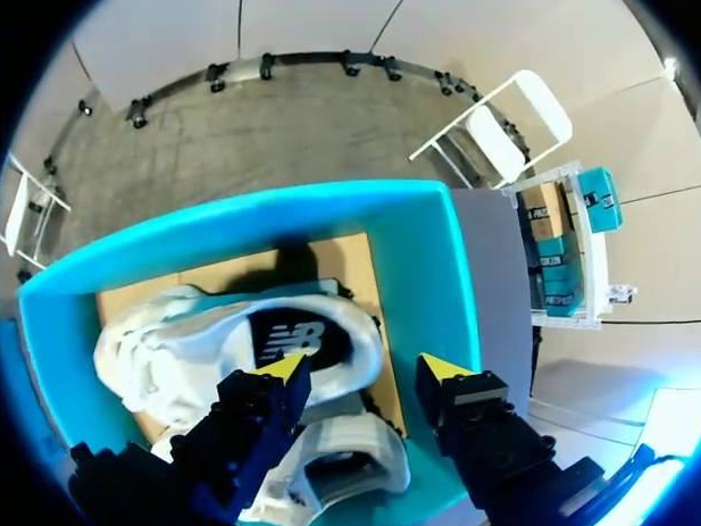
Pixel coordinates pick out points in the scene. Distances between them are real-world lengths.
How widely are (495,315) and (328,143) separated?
1085 mm

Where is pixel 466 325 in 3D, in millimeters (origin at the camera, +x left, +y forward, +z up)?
(-75, 139, -41)

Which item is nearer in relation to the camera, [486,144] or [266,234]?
[266,234]

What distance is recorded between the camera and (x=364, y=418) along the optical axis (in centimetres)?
18.1

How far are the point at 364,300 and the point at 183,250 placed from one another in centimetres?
18.7

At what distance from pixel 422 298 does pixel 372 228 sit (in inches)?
3.76

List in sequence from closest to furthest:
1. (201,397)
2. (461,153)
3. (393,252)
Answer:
(201,397)
(393,252)
(461,153)

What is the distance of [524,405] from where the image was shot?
352mm

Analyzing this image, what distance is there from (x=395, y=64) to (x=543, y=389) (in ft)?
8.677

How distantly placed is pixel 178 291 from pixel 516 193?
55.64 inches

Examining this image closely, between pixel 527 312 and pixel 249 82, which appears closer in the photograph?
pixel 527 312

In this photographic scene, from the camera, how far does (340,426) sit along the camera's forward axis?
0.547 feet

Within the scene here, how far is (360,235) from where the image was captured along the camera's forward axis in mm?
264

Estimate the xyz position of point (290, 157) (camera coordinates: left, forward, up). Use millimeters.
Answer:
(290, 1034, 500)

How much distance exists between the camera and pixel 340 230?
220 mm

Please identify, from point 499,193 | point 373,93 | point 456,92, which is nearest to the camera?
point 499,193

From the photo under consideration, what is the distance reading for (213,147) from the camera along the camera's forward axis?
36.36 inches

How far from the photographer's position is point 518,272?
358mm

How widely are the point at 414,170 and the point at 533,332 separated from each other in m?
1.490

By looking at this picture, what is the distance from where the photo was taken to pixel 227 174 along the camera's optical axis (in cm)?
94.1

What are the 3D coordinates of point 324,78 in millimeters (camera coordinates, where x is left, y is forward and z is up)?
(176, 1130, 1114)

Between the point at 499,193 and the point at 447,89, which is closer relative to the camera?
the point at 499,193

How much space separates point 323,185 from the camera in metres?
0.117
